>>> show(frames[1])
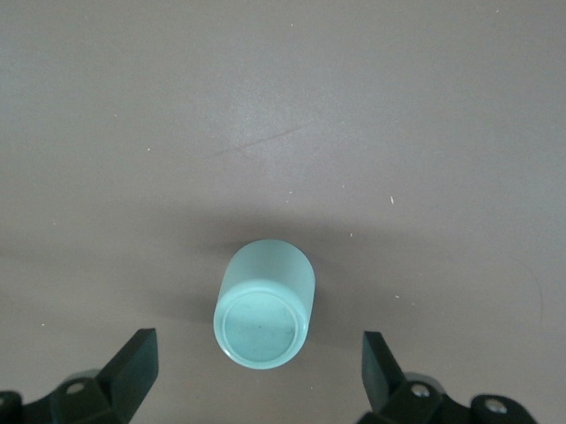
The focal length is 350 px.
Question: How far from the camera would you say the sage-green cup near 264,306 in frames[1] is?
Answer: approx. 20.2 cm

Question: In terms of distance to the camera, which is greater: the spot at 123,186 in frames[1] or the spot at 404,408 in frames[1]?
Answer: the spot at 123,186 in frames[1]

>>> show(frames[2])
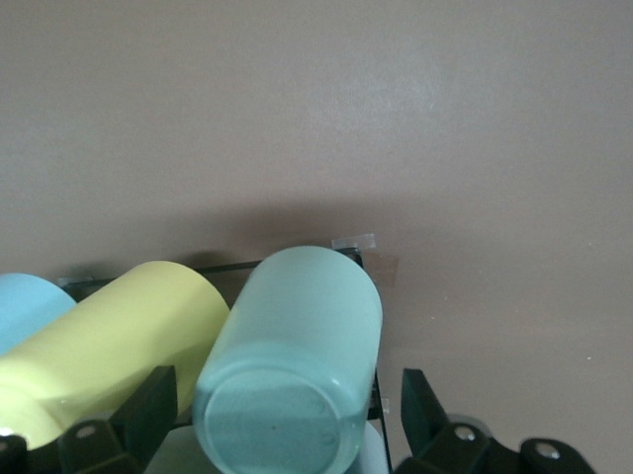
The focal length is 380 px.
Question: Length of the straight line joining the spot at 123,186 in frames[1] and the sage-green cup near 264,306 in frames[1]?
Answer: approx. 15.8 cm

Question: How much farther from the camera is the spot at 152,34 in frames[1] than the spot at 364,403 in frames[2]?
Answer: 13.5 cm

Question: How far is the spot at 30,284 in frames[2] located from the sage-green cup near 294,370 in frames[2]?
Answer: approx. 16.7 cm

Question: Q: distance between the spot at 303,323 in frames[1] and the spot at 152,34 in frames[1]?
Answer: approx. 23.8 cm

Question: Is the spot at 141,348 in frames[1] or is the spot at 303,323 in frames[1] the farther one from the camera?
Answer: the spot at 303,323 in frames[1]

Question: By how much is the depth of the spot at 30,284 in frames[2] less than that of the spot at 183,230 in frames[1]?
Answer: 8.0 cm

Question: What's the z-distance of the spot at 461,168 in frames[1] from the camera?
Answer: approx. 26.9 cm

